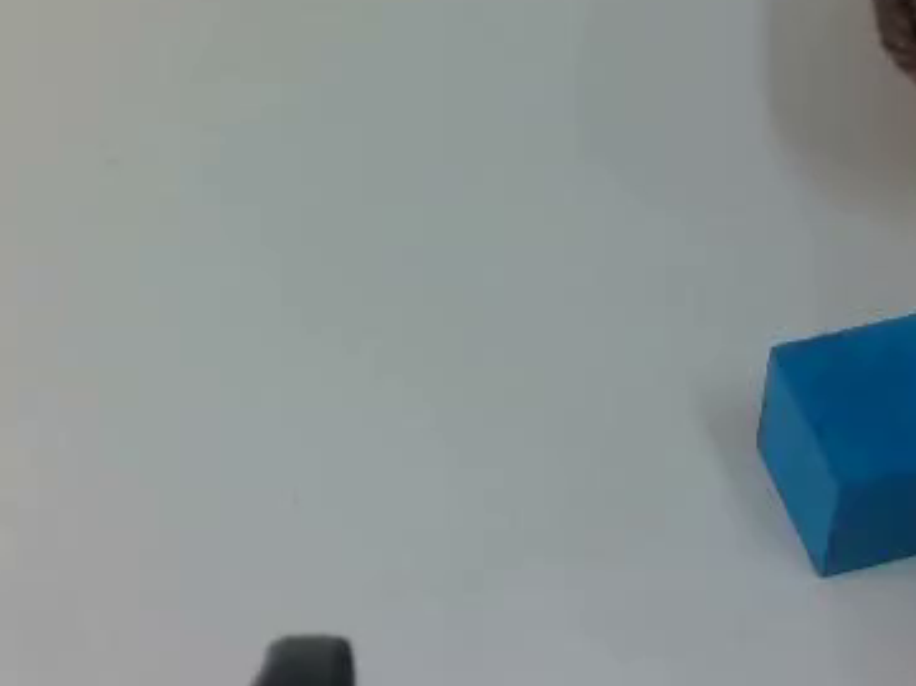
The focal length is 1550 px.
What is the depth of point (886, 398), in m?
0.424
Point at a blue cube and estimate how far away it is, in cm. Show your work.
Location: (884, 444)
Endpoints: (857, 326), (911, 555)
Span in the image = √((911 − 857)² + (555 − 326)²) = 235 px
Physical span ≈ 6.6 cm
Distance = focal length × physical span / span in the image = 1550 × 6.6 / 235 = 43.5 cm
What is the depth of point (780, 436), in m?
0.449
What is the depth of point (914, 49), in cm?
48.2
